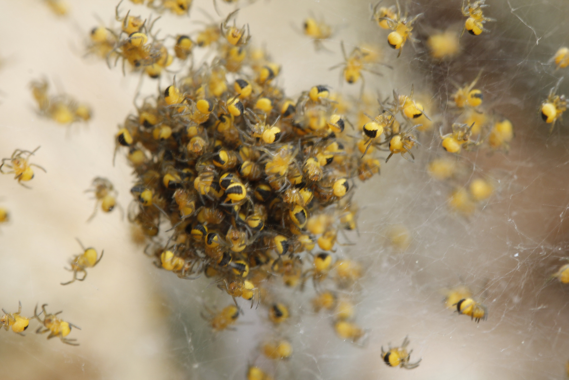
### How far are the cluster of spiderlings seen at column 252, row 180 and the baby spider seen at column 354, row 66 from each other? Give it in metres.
0.011 metres

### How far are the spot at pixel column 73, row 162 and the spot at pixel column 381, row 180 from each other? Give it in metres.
0.021 metres

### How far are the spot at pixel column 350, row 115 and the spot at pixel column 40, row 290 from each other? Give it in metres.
0.023 metres

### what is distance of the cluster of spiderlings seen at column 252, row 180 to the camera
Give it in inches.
1.3 inches

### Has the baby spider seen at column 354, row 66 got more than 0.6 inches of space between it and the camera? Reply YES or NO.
YES

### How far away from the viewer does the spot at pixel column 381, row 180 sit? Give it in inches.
1.5 inches

